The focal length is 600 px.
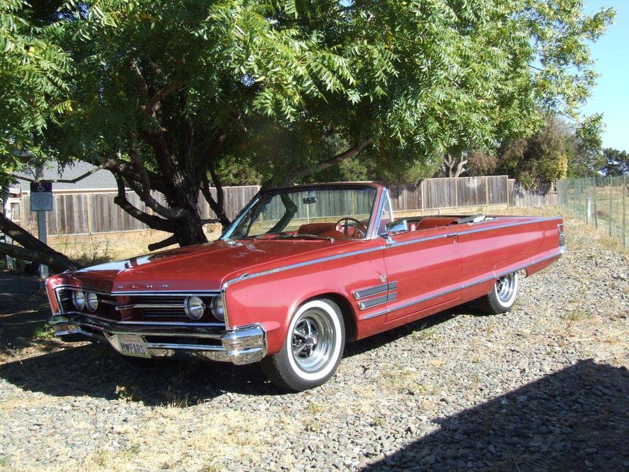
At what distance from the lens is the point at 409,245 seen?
555cm

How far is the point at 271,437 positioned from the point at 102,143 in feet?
10.1

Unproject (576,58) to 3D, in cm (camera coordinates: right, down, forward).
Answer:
(605, -410, 1377)

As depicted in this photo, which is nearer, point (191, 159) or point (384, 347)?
point (384, 347)

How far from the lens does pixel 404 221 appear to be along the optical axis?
220 inches

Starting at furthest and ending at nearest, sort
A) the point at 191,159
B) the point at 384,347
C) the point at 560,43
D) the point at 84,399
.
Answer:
the point at 560,43 > the point at 191,159 > the point at 384,347 > the point at 84,399

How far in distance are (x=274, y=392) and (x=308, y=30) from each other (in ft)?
14.6

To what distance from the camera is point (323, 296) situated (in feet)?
15.6

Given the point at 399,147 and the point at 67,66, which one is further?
the point at 399,147

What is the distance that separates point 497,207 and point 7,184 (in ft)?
101

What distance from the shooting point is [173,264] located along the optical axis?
4.70 m

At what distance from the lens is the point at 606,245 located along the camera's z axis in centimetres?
1313

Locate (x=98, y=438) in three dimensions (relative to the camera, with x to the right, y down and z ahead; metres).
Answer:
(-1.45, 1.36, 4.00)

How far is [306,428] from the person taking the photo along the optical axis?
4039 millimetres

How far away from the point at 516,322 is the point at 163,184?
5432 mm

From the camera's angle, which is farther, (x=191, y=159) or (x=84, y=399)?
(x=191, y=159)

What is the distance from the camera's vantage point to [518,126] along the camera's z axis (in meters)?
10.2

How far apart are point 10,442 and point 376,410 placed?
2509 millimetres

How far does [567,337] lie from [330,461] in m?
3.50

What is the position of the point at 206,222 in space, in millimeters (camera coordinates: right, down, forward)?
(-1620, -199, 8938)

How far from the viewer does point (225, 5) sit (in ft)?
16.2

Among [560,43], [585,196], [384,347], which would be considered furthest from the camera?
[585,196]

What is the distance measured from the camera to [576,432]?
3.87 meters
